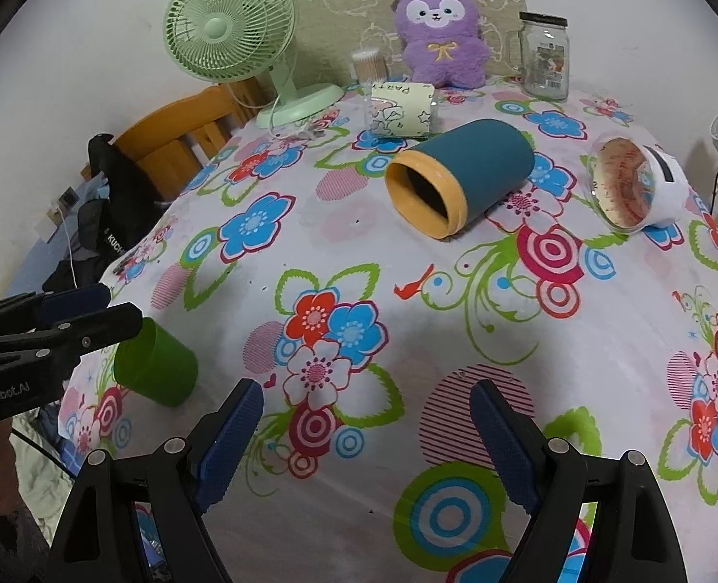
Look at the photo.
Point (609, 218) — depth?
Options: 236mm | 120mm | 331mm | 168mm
168mm

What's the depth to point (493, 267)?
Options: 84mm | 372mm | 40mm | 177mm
177mm

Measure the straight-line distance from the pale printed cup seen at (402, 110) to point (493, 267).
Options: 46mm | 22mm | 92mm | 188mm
188mm

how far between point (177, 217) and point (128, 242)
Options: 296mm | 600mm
600mm

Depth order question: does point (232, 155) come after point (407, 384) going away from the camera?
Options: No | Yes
Yes

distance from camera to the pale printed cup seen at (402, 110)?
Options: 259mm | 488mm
259mm

